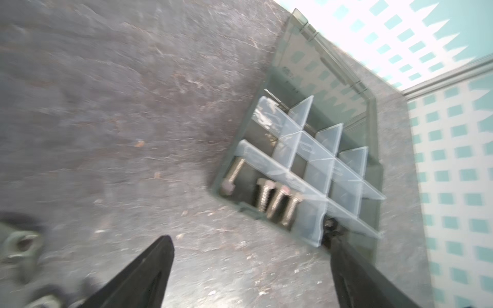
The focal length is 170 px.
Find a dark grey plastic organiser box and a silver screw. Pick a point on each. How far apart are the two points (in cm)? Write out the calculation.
Dark grey plastic organiser box: at (305, 141), depth ≈ 26.5 cm
Silver screw: at (281, 188), depth ≈ 25.3 cm
Gap across the image ≈ 7.6 cm
Depth gap = 26.5 − 25.3 = 1.2 cm
Distance = √(gap across the image² + depth gap²) = √(7.6² + 1.2²) = 7.7 cm
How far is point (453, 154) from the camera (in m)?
0.500
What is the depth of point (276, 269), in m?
0.253
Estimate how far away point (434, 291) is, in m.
0.478
